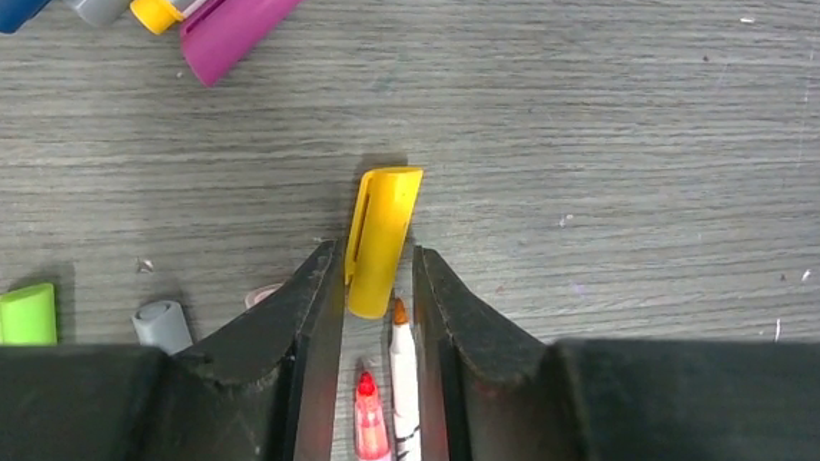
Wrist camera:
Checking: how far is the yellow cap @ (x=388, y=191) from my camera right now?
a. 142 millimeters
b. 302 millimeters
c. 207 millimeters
a
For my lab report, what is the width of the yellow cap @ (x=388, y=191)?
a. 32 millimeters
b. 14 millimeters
b
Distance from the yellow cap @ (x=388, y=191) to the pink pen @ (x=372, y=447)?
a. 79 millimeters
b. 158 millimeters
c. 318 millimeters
a
